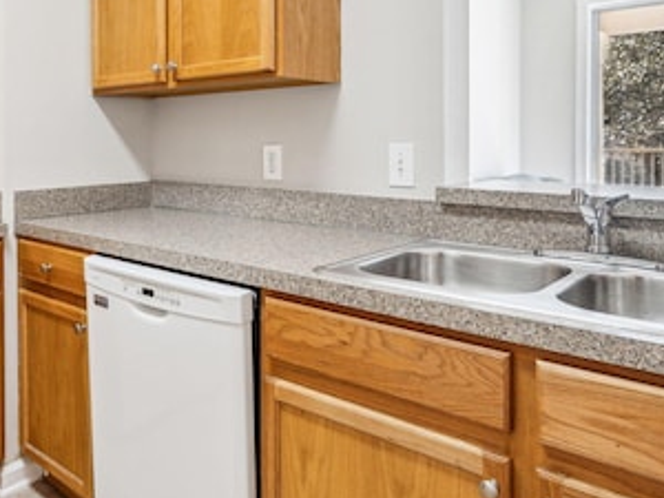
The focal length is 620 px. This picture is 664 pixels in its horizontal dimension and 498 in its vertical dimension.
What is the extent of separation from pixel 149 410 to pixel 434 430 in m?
0.72

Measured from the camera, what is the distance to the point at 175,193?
239 cm

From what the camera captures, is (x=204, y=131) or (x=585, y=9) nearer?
(x=204, y=131)

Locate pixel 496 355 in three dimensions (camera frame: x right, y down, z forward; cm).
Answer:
(25, 16, 113)

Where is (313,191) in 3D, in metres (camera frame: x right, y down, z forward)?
(-0.08, -0.19, 2.06)

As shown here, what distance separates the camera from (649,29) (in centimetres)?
550

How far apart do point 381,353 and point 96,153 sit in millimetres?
1501

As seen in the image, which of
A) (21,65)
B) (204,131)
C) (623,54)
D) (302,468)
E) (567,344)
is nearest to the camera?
(567,344)

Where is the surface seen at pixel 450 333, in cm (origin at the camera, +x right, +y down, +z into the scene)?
(19, 14, 119)

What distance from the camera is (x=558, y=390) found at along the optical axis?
1.09m

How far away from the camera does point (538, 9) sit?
19.6ft

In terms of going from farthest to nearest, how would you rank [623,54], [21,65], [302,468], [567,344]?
[623,54], [21,65], [302,468], [567,344]

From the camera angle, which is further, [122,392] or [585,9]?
[585,9]

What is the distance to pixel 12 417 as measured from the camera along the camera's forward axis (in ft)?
6.71

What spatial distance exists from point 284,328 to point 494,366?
42 centimetres

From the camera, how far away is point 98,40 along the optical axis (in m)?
2.12

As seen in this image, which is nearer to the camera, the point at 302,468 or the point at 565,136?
the point at 302,468

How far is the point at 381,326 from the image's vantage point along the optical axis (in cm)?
124

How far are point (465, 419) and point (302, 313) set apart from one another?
35 centimetres

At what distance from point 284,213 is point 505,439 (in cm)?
113

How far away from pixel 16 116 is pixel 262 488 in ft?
4.61

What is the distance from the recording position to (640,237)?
1579mm

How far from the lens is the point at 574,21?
5.80 m
